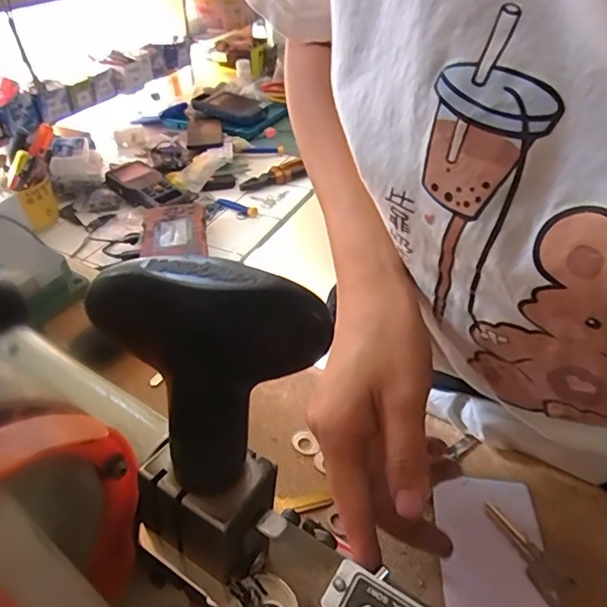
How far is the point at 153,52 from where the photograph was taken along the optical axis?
1105 millimetres

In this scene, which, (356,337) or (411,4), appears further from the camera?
(356,337)

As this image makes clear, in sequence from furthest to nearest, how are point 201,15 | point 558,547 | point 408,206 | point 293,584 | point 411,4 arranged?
point 201,15 > point 558,547 > point 408,206 > point 411,4 > point 293,584

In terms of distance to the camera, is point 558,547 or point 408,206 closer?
point 408,206

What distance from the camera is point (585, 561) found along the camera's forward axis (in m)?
0.27

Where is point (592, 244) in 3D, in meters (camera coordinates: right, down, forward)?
(0.092, -0.019, 0.166)

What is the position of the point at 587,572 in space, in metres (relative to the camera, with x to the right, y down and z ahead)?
(0.143, 0.136, 0.263)

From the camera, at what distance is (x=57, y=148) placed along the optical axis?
0.84m

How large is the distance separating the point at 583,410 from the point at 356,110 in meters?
0.17

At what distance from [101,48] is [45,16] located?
0.18 m

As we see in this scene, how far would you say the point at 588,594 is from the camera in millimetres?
256

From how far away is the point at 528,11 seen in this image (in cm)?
15.9

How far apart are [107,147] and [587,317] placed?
1.13 m

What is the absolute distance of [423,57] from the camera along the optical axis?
0.18 metres

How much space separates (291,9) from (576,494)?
0.32 metres

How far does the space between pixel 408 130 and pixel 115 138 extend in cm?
101.3

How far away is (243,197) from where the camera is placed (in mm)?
884

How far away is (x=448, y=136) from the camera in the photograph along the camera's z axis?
7.13 inches

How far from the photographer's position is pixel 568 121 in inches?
6.44

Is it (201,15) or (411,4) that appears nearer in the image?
(411,4)

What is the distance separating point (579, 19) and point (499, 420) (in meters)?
0.22

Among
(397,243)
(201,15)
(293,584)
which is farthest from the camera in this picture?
(201,15)

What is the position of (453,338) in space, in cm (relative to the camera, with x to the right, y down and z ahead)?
(7.5, 1.8, 25.8)
